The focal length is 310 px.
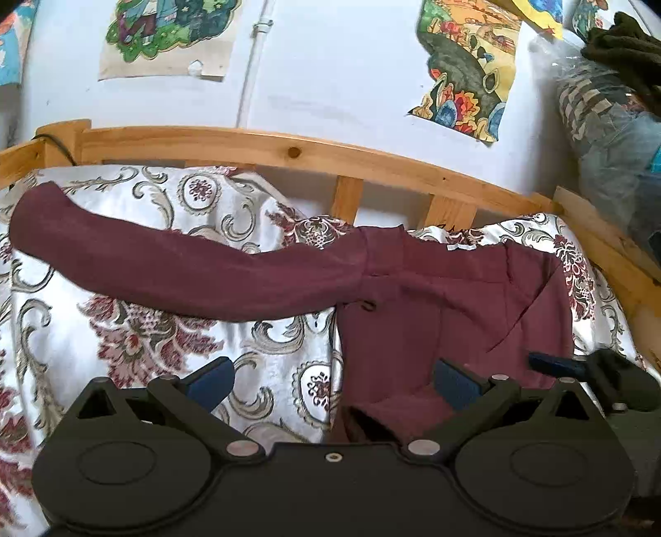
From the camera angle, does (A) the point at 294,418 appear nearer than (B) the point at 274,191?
Yes

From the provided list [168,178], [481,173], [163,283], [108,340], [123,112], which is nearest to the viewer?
[108,340]

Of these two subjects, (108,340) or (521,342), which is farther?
(521,342)

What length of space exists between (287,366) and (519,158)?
2.330 ft

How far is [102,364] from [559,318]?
583mm

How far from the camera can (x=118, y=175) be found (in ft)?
0.993

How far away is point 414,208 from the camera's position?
0.584m

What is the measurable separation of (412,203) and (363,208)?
100mm

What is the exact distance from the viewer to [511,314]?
41.1cm

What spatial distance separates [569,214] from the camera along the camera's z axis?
596mm

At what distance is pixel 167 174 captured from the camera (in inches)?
14.12

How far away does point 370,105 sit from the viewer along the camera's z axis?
50.1 cm

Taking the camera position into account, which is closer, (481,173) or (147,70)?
(147,70)

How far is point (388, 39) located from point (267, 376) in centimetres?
58.6

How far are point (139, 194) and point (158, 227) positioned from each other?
0.053 metres

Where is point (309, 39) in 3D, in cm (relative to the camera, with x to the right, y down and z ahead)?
(-4.3, -42.8, 41.2)

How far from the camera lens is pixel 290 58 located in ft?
1.400

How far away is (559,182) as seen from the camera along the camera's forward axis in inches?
26.30

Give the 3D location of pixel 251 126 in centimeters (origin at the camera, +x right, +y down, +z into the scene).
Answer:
(-14.4, -27.8, 47.8)

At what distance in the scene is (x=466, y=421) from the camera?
0.069 metres

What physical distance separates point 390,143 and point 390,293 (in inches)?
12.95

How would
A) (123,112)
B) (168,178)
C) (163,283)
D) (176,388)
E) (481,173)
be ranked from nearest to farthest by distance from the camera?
(176,388) → (163,283) → (168,178) → (123,112) → (481,173)

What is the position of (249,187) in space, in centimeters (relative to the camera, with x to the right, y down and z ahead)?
(-12.8, -14.8, 44.1)
